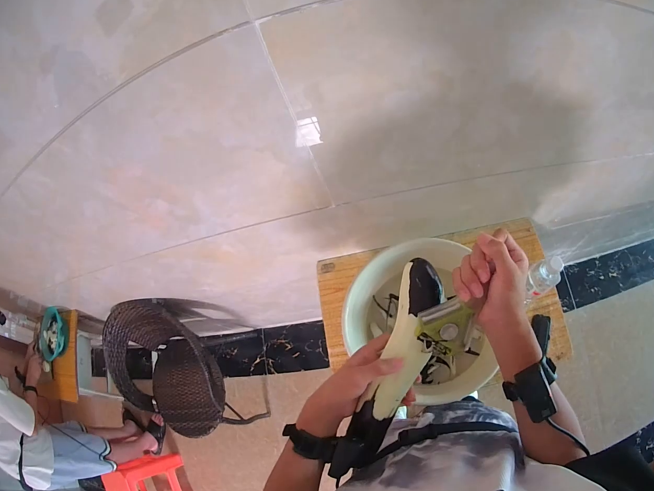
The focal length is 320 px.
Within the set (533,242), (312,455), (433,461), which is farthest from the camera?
(533,242)

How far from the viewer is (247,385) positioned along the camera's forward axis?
155.2 centimetres

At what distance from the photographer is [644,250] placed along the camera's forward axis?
4.124ft

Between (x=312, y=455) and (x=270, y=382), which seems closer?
(x=312, y=455)

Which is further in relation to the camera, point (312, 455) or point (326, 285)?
point (326, 285)

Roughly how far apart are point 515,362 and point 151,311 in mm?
1192

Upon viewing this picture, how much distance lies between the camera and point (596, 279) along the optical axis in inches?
51.02

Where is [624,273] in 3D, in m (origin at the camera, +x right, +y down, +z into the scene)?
(1.671, 0.168, 1.250)

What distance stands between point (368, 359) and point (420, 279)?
0.125 metres

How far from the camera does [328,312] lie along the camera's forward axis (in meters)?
0.806

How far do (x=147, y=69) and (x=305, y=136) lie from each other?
24.3 centimetres

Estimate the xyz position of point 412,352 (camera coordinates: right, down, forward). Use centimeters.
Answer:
(10.4, 13.5, 38.1)

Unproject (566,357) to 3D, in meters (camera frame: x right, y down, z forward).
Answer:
(0.575, 0.286, 0.598)

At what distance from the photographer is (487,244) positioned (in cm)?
33.8

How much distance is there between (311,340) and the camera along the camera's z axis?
1.626 meters

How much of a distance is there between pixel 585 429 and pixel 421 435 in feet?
4.468

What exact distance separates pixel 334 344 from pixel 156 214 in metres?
0.510

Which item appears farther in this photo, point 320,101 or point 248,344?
point 248,344

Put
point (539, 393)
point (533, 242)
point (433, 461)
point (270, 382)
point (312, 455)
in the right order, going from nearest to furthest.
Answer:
point (539, 393)
point (433, 461)
point (312, 455)
point (533, 242)
point (270, 382)

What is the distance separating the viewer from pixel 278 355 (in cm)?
160.7

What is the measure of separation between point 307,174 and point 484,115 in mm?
292

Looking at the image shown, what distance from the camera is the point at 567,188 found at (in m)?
0.645

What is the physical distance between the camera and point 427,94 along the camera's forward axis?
1.240 feet
